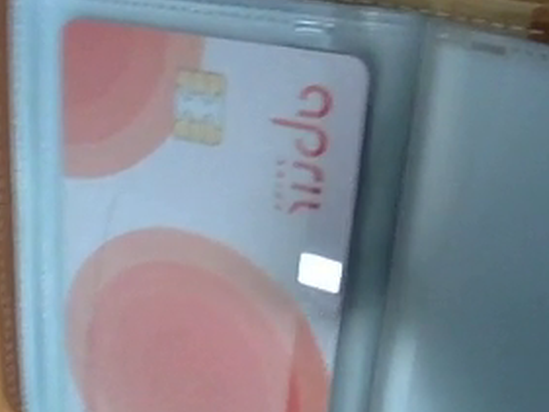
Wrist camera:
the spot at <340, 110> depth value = 107 mm.
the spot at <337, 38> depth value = 106 mm.
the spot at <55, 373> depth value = 150 mm.
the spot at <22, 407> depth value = 174 mm.
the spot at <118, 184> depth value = 128 mm.
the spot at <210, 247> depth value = 123 mm.
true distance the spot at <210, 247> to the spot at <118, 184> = 20 mm.
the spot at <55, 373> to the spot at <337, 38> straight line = 88 mm.
